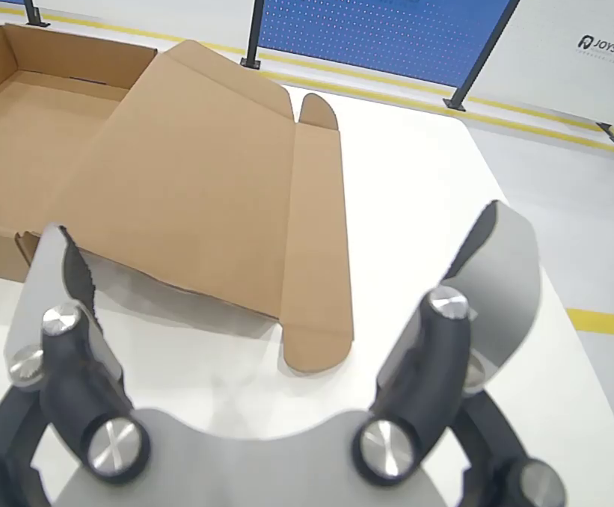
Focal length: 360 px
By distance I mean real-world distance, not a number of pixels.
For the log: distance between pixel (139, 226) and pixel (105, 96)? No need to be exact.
About 11 inches, straight-line.

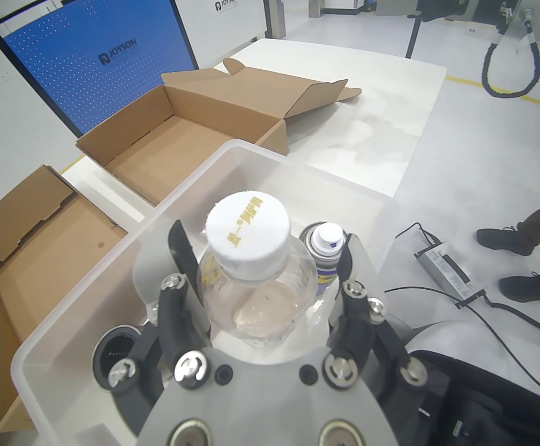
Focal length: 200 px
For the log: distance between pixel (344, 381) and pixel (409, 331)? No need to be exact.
About 38 inches, straight-line.

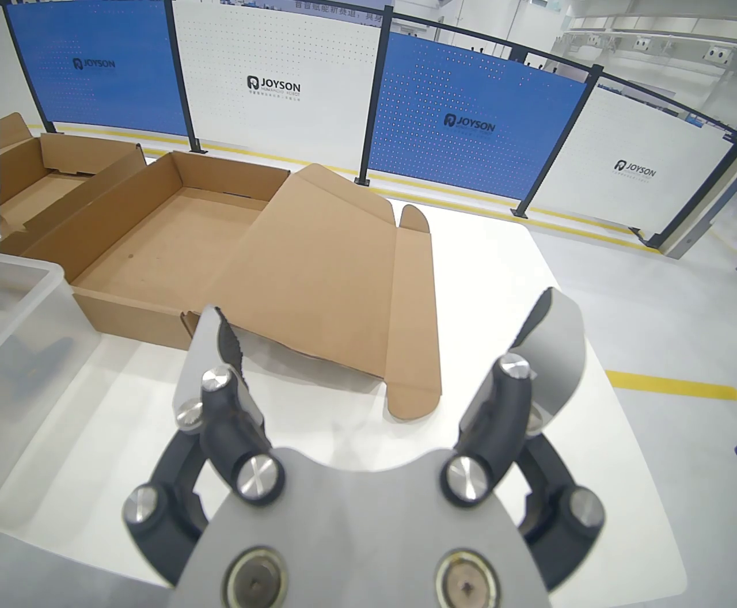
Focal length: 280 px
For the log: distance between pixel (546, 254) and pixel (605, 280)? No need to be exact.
About 18 inches, straight-line.

